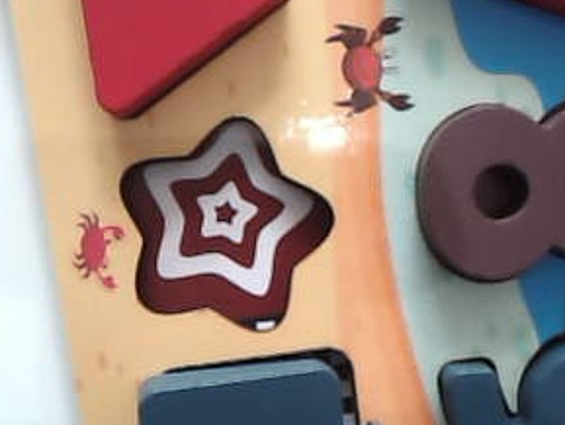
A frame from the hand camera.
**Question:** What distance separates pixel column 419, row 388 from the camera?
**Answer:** I'd say 0.146 metres.

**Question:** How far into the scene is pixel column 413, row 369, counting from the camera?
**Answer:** Estimated at 0.146 metres.

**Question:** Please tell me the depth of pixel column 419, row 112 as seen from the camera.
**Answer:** Roughly 0.144 metres.

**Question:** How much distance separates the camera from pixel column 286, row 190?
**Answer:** Maybe 0.149 metres.

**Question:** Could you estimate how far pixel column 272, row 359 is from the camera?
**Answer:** Estimated at 0.149 metres.

